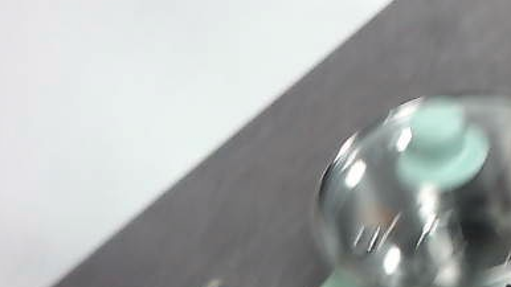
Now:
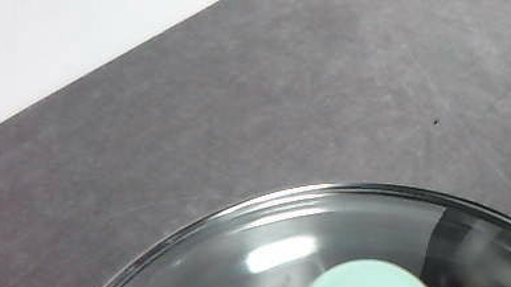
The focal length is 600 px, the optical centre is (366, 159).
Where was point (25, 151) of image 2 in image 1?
[257, 142]
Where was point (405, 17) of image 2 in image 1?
[496, 12]
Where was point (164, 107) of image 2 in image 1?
[334, 103]
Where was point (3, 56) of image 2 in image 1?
[235, 86]
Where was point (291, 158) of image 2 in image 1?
hidden
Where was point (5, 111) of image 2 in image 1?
[240, 121]
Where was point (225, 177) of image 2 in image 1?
hidden
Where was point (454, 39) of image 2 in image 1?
out of view
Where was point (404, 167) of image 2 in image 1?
hidden
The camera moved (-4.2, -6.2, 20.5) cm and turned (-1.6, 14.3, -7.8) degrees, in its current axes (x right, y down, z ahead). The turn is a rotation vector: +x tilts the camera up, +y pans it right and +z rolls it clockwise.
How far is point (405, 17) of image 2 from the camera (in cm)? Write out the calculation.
Same point in image 1: (496, 12)
Lens distortion: small
Without the rotation = (496, 12) rotated by (1.6, -14.3, 7.8) degrees = (364, 7)
Disparity in x = 364 − 405 = -41 px
Pixels from centre = 364 − 366 = -2 px
Depth = (focal length × move right − pixels from centre × move ahead) / disparity = (600 × (-4.2) − (-2) × 20.5) / (-41) = (-2520 − (-41)) / (-41) = -2479 / (-41) = 60.5 cm
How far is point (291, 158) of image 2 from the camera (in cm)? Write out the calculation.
Same point in image 1: hidden, so can't triangulate
Depth by eye ≈ 43.6 cm
